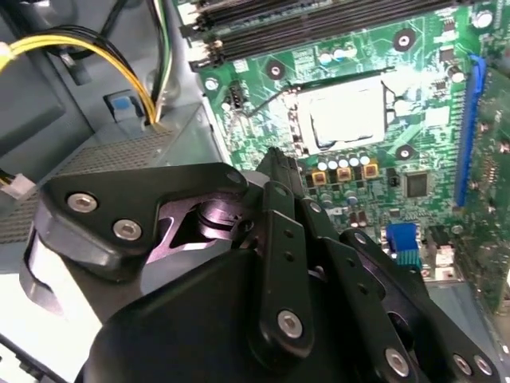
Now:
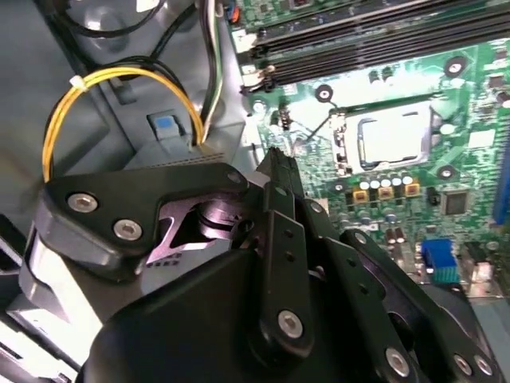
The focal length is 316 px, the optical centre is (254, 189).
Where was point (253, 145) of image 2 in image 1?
[210, 126]
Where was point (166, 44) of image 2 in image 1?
[115, 20]
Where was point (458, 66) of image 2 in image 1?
[407, 39]
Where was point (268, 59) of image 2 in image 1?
[216, 34]
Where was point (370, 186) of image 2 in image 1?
[328, 167]
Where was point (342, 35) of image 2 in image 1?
[287, 6]
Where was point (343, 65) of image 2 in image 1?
[290, 38]
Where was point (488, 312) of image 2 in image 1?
[448, 295]
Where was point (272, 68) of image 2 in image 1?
[220, 42]
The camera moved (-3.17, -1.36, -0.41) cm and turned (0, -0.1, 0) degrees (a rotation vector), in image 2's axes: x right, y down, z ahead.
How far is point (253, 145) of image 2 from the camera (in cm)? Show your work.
Same point in image 1: (210, 126)
Lens distortion: small
Corrected for the turn = (210, 126) rotated by (0, 0.1, 0) degrees = (211, 126)
Parallax in x = 211 − 253 = -42 px
Pixels from centre = 211 − 254 = -43 px
Depth = (focal length × move right − pixels from centre × move ahead) ÷ parallax = (316 × (-3.17) − (-43) × (-0.41)) ÷ (-42) = (-1001.72 − 17.63) ÷ (-42) = -1019.35 ÷ (-42) = 24.3 cm
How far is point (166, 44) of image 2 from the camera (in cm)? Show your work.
Same point in image 1: (115, 20)
Lens distortion: small
Corrected for the turn = (115, 20) rotated by (0, 0.1, 0) degrees = (116, 20)
Parallax in x = 116 − 166 = -50 px
Pixels from centre = 116 − 254 = -138 px
Depth = (focal length × move right − pixels from centre × move ahead) ÷ parallax = (316 × (-3.17) − (-138) × (-0.41)) ÷ (-50) = (-1001.72 − 56.58) ÷ (-50) = -1058.3 ÷ (-50) = 21.2 cm
